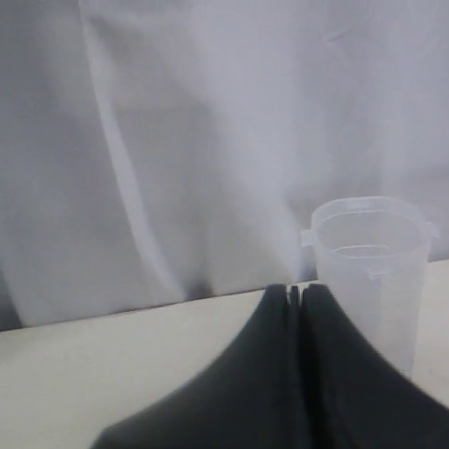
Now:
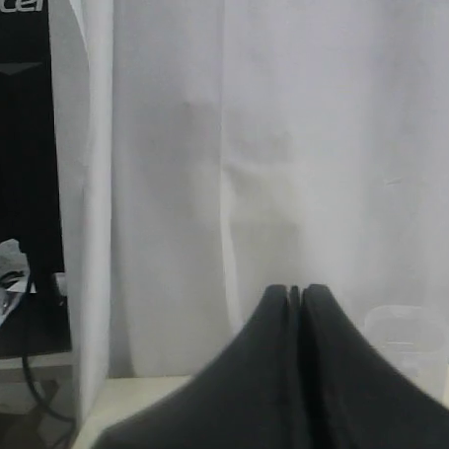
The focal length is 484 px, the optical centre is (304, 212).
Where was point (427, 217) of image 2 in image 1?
[382, 83]
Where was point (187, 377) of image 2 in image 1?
[92, 316]
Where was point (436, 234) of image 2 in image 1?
[394, 106]
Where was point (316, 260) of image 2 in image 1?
[241, 151]
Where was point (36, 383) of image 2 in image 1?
out of view
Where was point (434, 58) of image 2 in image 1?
out of view
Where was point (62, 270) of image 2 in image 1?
out of view
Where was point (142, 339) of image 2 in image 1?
[20, 277]
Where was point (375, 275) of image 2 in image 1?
[320, 167]
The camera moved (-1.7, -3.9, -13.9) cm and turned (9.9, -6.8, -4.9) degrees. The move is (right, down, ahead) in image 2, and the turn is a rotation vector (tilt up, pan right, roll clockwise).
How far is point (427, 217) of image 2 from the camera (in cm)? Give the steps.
Same point in image 1: (382, 83)
Lens distortion: small
Corrected for the turn = (382, 83) rotated by (-9.9, 6.8, 4.9) degrees = (446, 177)
Parallax in y = 177 − 217 = -40 px
Pixels from centre = 177 − 212 = -35 px
Depth = (focal length × move down − pixels from centre × move ahead) / parallax = (484 × (-3.9) − (-35) × (-13.9)) / (-40) = (-1887.6 − 486.5) / (-40) = -2374.1 / (-40) = 59.4 cm
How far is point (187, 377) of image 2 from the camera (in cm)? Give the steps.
Same point in image 1: (92, 316)
Lens distortion: small
Corrected for the turn = (92, 316) rotated by (-9.9, 6.8, 4.9) degrees = (137, 384)
Parallax in x = 137 − 187 = -50 px
Pixels from centre = 137 − 304 = -167 px
Depth = (focal length × move right − pixels from centre × move ahead) / parallax = (484 × (-1.7) − (-167) × (-13.9)) / (-50) = (-822.8 − 2321.3) / (-50) = -3144.1 / (-50) = 62.9 cm
